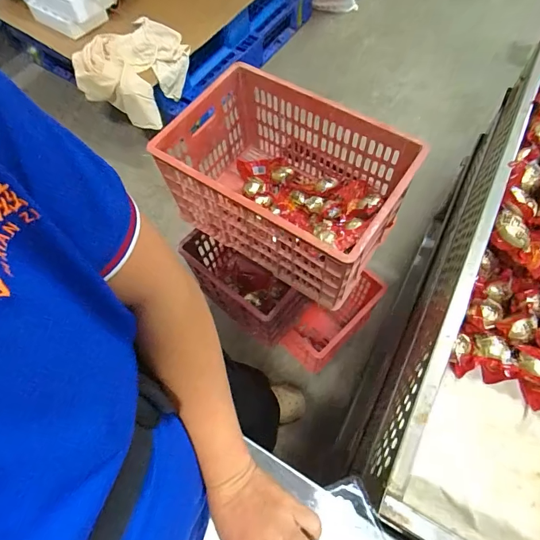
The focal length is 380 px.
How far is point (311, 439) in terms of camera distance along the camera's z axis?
1097mm

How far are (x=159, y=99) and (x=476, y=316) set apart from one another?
132.7cm

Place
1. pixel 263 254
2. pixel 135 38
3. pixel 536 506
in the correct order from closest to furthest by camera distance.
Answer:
pixel 536 506
pixel 263 254
pixel 135 38

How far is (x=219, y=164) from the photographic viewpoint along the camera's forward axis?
943 mm

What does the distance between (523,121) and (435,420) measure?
0.491m

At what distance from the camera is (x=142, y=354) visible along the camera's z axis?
326 millimetres

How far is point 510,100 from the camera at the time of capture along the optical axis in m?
0.803

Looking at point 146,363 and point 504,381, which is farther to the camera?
point 504,381

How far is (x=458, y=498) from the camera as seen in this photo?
507 mm

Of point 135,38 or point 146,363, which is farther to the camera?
point 135,38

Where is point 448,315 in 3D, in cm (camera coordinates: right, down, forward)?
(22.2, 5.7, 47.2)

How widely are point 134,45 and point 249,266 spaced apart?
105.5cm

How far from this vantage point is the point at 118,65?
4.669ft

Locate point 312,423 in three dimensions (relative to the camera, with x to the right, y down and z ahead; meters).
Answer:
(0.128, 0.461, 1.136)

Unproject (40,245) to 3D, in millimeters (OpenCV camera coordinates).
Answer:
(-125, -14, 207)

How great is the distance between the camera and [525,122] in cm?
60.8

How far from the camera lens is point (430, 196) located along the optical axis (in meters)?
1.757

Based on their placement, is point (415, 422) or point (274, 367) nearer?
point (415, 422)

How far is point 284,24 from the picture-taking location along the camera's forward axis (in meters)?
1.901

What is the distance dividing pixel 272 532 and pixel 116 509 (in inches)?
5.83

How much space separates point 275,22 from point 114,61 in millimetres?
869

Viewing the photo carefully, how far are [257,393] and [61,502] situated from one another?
3.393 feet

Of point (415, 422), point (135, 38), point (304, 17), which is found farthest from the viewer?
point (304, 17)
